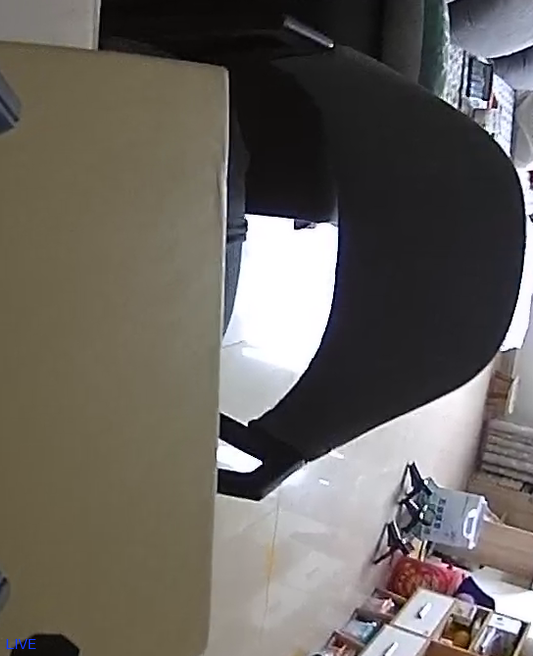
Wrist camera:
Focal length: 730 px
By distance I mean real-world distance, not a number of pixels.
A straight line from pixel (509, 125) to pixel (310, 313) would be 1.0 m long.
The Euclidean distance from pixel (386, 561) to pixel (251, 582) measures 1.3 m.
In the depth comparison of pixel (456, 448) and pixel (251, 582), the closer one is pixel (251, 582).
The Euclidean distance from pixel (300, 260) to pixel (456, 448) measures 2.3 m.
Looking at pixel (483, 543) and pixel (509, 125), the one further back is pixel (483, 543).
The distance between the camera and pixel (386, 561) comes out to 3.3 m.
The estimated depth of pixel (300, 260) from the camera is 2.1 m.
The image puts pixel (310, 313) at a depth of 2.2 m.
